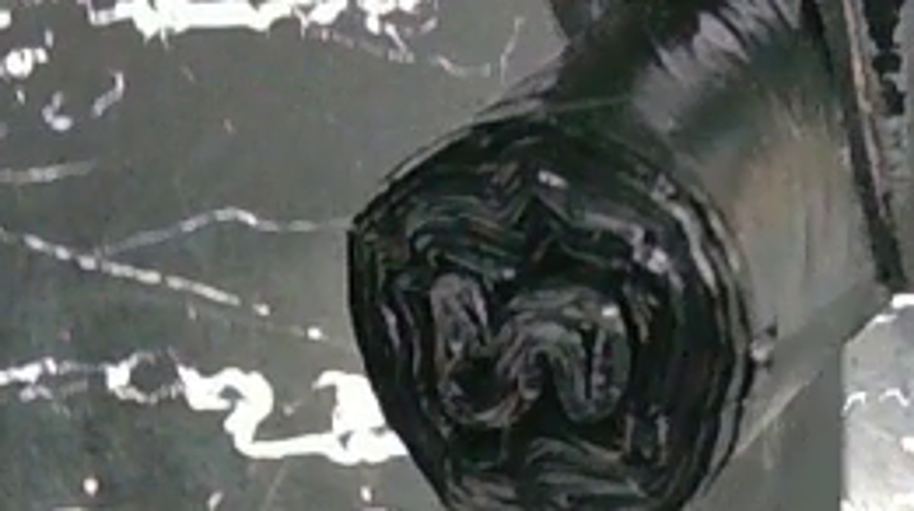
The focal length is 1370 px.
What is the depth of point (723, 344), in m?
0.083
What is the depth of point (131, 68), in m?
0.358
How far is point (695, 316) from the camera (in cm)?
8.2
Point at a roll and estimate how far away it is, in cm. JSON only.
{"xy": [607, 281], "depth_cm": 8.3}
